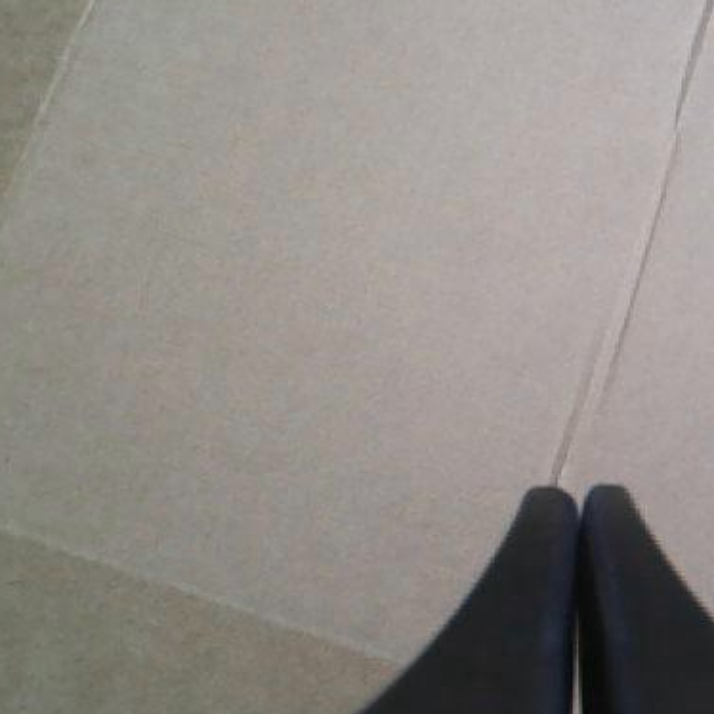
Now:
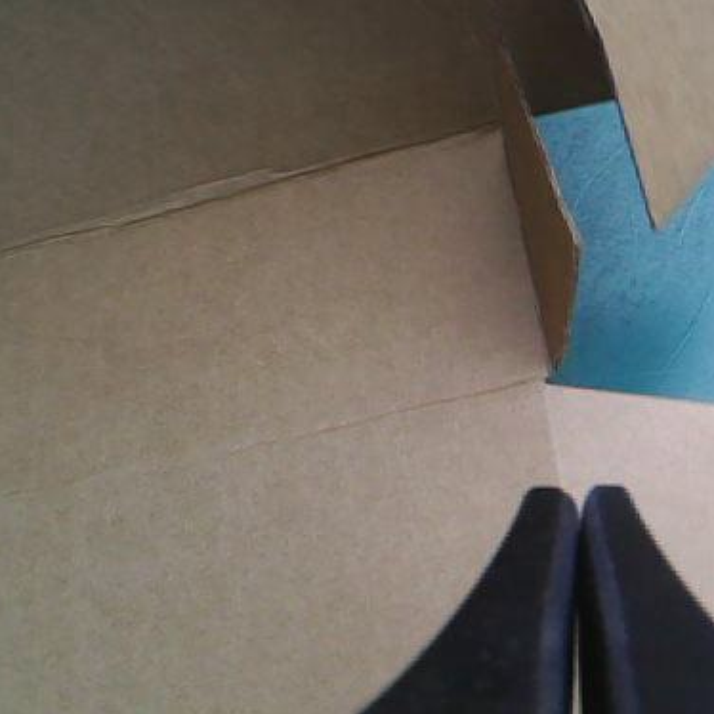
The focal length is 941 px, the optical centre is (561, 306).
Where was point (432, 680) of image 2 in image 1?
on the gripper
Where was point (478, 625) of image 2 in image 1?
on the gripper
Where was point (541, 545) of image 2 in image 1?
on the gripper
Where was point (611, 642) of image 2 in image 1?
on the gripper
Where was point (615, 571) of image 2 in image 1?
on the gripper
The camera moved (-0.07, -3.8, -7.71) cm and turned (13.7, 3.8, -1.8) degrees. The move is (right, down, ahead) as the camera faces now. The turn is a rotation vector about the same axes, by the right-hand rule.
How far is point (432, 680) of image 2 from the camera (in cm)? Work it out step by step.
Match in image 1: it moves with the camera, so can't triangulate
Depth by eye ≈ 7.7 cm
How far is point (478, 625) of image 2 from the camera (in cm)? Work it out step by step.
Match in image 1: it moves with the camera, so can't triangulate
Depth by eye ≈ 8.6 cm
